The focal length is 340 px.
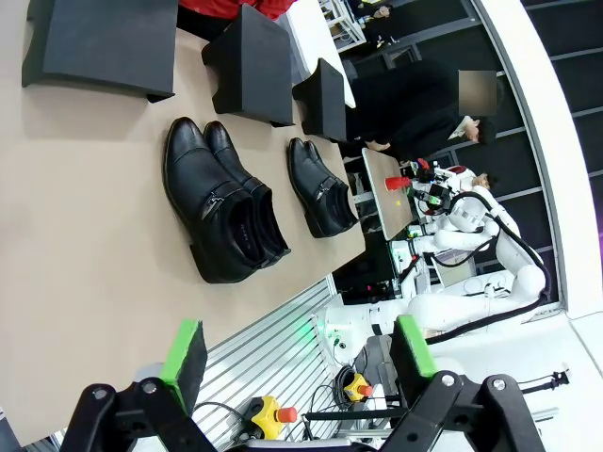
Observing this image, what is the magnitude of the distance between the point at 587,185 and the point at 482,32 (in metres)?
2.666

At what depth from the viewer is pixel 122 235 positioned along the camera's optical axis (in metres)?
0.411

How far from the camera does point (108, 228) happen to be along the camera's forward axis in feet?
1.287

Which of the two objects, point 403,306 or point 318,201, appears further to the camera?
point 403,306

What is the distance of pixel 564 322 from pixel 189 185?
18.239 feet

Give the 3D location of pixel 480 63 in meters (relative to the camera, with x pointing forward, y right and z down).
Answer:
(4.000, 2.687, -2.452)

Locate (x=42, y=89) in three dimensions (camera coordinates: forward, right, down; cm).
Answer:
(32.4, -32.0, -18.3)

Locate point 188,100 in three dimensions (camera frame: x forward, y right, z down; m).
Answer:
(0.599, -0.200, -0.254)

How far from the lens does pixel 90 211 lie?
1.224 feet

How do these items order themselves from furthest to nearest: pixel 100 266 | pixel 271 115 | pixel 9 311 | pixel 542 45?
pixel 542 45
pixel 271 115
pixel 100 266
pixel 9 311

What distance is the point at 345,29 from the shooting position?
4.014 meters

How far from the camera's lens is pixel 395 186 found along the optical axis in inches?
92.33

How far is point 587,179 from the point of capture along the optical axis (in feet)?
11.248

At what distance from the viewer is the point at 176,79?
0.573 metres

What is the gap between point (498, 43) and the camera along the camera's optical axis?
145.66 inches

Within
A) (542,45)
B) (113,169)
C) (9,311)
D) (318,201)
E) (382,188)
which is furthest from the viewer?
(542,45)

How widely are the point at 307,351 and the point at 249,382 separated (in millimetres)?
267

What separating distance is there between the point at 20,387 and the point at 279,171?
2.365ft

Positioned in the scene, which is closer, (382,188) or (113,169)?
(113,169)

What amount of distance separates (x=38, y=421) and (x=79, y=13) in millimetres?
459

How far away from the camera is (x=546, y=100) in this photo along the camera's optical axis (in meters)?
3.511

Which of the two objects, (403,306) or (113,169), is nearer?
(113,169)

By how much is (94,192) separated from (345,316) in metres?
0.853
